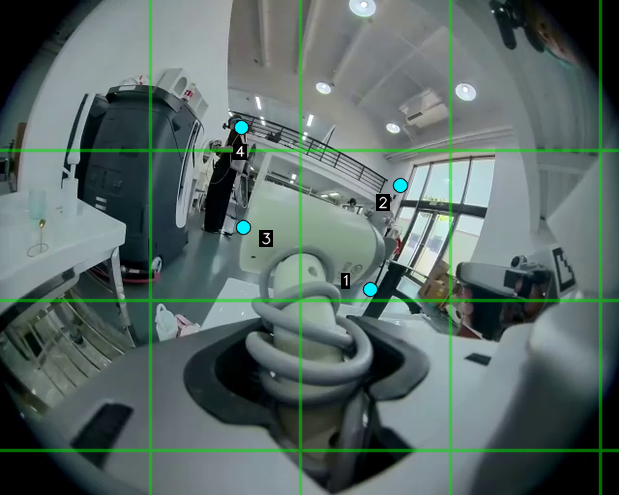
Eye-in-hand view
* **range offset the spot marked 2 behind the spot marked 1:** 3.19 m.
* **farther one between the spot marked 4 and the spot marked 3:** The spot marked 3.
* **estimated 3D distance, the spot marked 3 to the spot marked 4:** 1.62 m.
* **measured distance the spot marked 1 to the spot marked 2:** 5.38 m.
